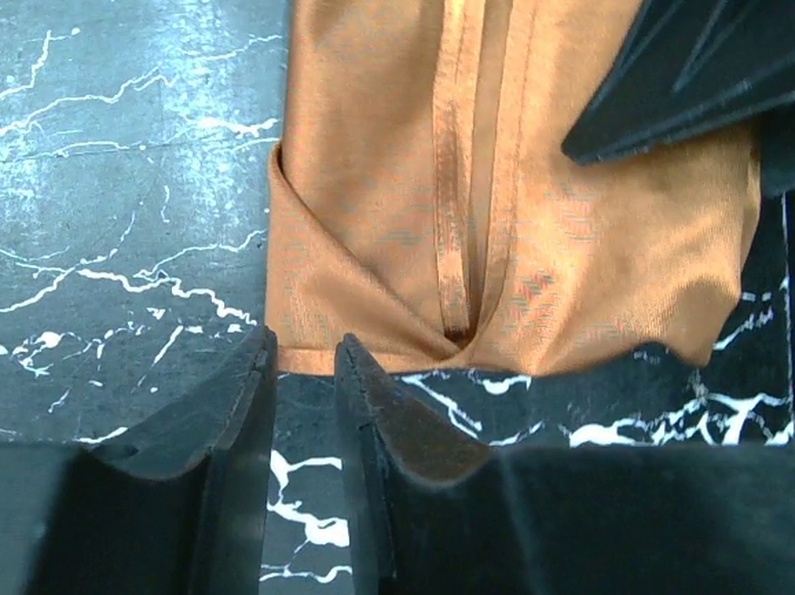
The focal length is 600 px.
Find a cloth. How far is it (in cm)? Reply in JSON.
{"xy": [495, 257], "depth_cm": 20.9}
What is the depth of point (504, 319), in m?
0.206
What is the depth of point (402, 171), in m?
0.206
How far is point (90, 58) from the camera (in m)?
0.214
